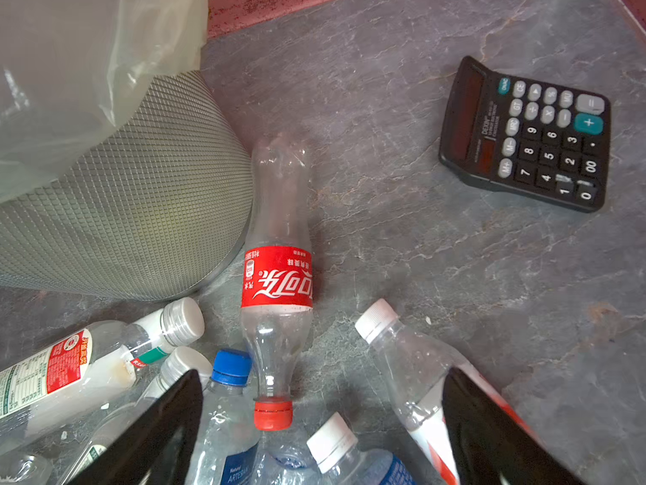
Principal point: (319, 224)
- What translation, in m, carries the fingertip point onto the blue-capped bottle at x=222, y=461? Express it along the camera axes: x right, y down, z forward.
= [-0.066, 0.105, 0.106]
- the fingertips are the origin. camera axes are x right, y down, z forward. where is the black calculator, in m?
= [0.194, -0.130, 0.172]
